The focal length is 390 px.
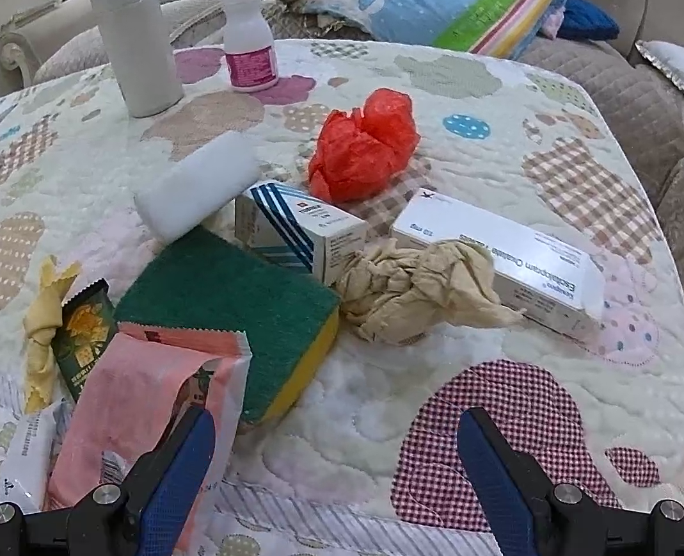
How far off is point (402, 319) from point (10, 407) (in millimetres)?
228

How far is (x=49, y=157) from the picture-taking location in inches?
12.80

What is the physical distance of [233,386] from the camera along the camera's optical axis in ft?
0.422

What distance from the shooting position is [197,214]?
16.5cm

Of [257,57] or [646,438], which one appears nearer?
[646,438]

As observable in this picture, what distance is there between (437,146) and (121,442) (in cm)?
27.9

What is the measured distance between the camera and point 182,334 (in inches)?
5.52

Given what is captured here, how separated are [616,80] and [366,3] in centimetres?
64.7

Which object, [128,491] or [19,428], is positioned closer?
[128,491]

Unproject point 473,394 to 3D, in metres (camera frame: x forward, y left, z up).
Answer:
(0.169, -0.061, -0.053)

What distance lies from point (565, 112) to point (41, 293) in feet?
1.521

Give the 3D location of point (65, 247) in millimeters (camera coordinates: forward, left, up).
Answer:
(239, 202, 27)

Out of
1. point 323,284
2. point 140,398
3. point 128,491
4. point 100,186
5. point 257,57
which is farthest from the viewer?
point 257,57

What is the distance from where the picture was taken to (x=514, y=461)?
8.1cm

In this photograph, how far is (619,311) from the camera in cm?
19.4

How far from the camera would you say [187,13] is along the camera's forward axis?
3.628 ft

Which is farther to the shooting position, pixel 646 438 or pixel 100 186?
pixel 100 186

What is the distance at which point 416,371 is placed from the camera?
178mm

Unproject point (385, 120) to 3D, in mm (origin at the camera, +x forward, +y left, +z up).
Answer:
(220, -26, 94)

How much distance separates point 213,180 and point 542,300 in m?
0.168

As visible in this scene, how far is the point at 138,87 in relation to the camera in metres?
0.323

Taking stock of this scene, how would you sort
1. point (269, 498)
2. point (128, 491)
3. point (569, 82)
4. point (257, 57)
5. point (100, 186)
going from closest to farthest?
point (128, 491), point (269, 498), point (100, 186), point (257, 57), point (569, 82)

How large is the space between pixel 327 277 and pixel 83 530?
0.144 meters
